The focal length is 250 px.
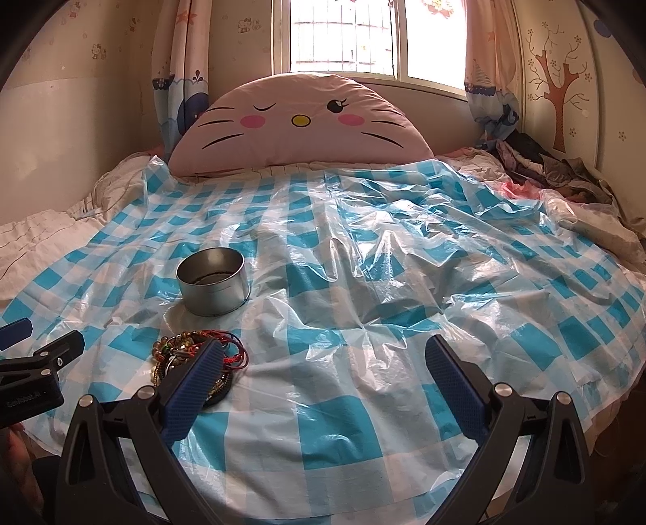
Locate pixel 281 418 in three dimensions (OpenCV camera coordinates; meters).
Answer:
(-0.034, 0.114, 0.166)

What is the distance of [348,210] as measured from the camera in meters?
0.549

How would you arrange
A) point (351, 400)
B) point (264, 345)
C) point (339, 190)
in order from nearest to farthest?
point (351, 400) → point (264, 345) → point (339, 190)

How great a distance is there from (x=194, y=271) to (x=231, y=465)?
27.6cm

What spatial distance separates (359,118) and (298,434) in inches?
40.01

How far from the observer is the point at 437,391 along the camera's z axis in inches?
7.00

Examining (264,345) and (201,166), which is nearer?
(264,345)

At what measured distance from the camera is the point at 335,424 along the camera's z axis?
160 millimetres

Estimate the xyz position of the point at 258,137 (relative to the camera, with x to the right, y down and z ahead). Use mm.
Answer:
(-262, -530, 858)

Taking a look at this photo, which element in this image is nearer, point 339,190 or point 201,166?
point 339,190

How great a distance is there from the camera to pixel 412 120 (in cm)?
106.2

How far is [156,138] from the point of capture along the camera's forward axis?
970 millimetres

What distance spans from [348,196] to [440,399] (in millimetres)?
560

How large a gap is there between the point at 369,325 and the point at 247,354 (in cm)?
13.9

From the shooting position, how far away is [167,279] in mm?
338

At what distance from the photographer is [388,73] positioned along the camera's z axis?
1091 mm

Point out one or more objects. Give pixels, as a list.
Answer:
- tin (211, 281)

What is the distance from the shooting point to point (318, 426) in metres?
0.160
